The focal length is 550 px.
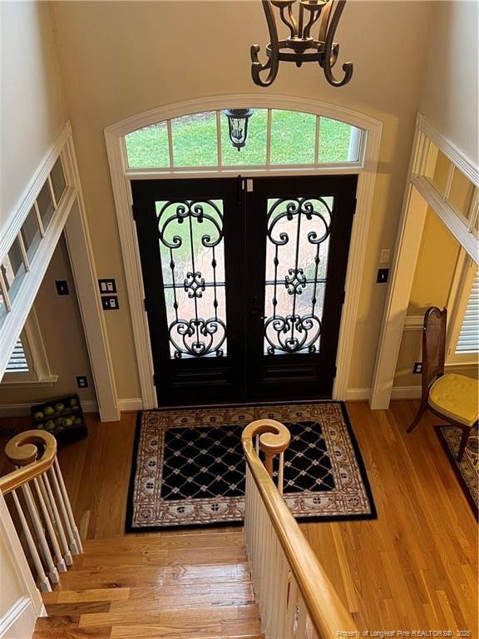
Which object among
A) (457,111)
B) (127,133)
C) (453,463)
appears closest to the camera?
(457,111)

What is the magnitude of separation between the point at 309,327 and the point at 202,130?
1.77 metres

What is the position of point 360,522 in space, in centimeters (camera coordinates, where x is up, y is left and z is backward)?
(-143, -85, -389)

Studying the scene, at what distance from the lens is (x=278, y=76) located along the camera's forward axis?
11.0 feet

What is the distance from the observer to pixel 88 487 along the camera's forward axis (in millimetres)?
4137

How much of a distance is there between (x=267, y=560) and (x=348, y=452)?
7.28 feet

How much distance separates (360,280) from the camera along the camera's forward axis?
4.23 metres

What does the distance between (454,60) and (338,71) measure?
0.68 metres

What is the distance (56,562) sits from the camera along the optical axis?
10.3 feet

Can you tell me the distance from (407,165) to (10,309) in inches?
107

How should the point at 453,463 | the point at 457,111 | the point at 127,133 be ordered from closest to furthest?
the point at 457,111
the point at 127,133
the point at 453,463

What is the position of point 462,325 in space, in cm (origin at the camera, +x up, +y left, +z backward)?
(-5, -182, -449)

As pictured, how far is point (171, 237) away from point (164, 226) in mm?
100

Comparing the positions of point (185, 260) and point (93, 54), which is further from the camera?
point (185, 260)

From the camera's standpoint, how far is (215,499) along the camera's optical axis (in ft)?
13.2

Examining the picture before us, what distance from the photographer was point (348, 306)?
4340 millimetres

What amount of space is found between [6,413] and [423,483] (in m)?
3.45

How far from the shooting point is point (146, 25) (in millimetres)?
3176

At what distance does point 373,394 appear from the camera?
15.5 feet

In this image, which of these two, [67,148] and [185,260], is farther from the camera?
[185,260]

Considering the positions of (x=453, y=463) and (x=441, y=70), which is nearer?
(x=441, y=70)

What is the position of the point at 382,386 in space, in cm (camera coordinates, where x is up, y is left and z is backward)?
(-57, -122, -468)

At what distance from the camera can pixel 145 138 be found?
362 cm
